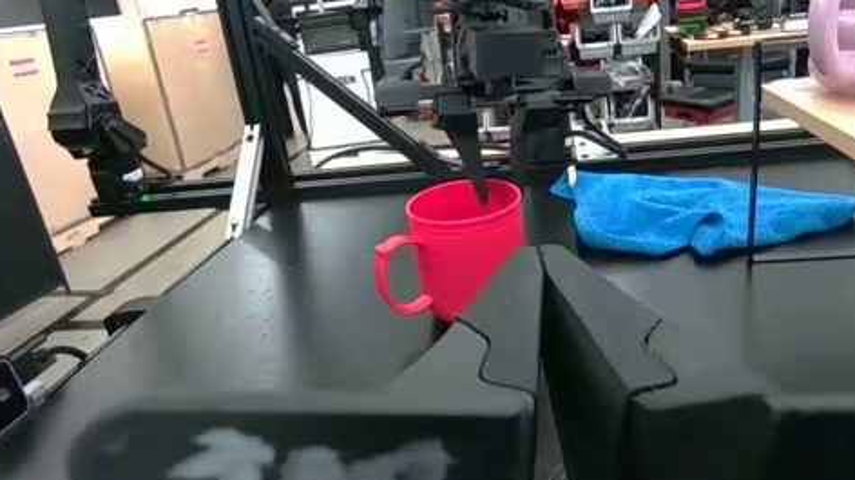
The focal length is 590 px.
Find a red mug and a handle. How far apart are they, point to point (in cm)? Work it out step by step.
Red mug: at (466, 232), depth ≈ 41.5 cm
Handle: at (410, 308), depth ≈ 44.7 cm
Offset across the image ≈ 7.6 cm
Depth offset = 44.7 - 41.5 = 3.2 cm
Straight-line distance = sqrt(offset across the image^2 + depth offset^2) = sqrt(7.6^2 + 3.2^2) = 8.2 cm
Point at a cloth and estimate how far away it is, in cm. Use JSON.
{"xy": [651, 214], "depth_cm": 56.8}
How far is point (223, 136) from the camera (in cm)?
376.3
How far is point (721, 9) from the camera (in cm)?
269.4
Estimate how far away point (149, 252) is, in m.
3.119
